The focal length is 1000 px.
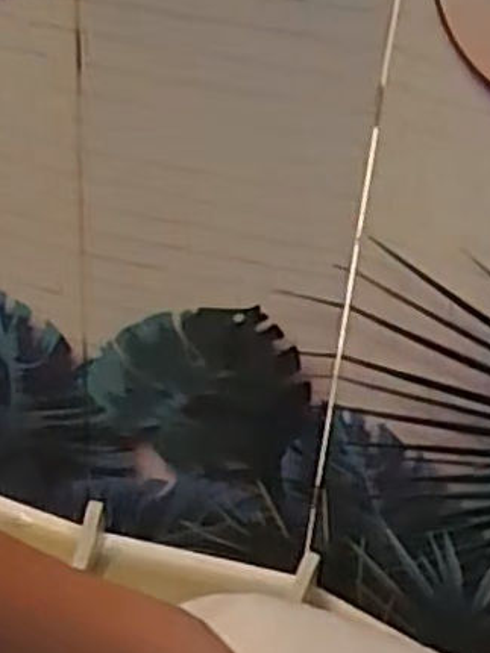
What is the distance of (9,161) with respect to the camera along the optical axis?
133.8 cm

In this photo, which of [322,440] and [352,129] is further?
[322,440]

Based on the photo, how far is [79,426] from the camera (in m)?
1.565

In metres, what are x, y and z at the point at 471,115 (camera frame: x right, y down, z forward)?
(0.264, -0.246, 1.168)

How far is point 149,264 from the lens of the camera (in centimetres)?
138.8

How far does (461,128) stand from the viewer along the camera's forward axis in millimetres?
1181

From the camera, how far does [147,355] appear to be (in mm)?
1473

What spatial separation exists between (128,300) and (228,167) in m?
0.258

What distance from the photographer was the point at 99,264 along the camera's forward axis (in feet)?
4.607

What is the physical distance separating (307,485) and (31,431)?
1.464 ft

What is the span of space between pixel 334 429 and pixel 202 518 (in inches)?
11.56

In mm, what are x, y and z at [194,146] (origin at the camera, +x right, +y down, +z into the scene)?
(-64, -231, 1285)

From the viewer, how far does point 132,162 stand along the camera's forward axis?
1307 mm

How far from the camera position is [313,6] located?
46.58 inches

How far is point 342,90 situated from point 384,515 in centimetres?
63.8

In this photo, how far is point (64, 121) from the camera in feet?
4.233

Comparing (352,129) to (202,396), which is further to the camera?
(202,396)

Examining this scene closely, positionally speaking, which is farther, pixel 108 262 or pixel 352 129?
pixel 108 262

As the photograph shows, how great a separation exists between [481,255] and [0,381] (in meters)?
0.769

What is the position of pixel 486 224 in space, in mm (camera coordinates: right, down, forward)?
(293, -123, 1209)

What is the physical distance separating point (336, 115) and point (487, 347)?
352 millimetres
